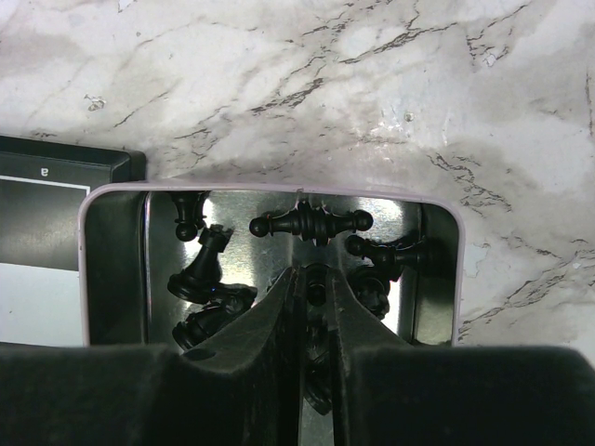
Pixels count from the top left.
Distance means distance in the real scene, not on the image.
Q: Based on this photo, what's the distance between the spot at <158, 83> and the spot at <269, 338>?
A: The estimated distance from the spot at <269, 338> to the spot at <158, 83> is 5in.
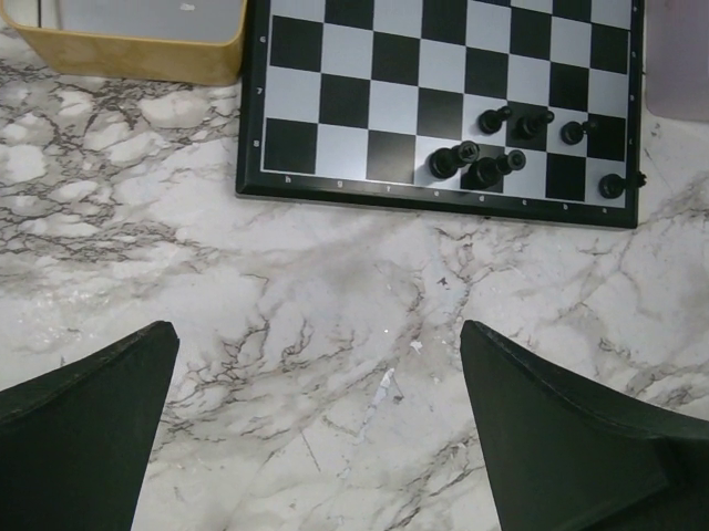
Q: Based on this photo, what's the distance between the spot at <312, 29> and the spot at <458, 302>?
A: The estimated distance from the spot at <458, 302> to the spot at <312, 29> is 8in.
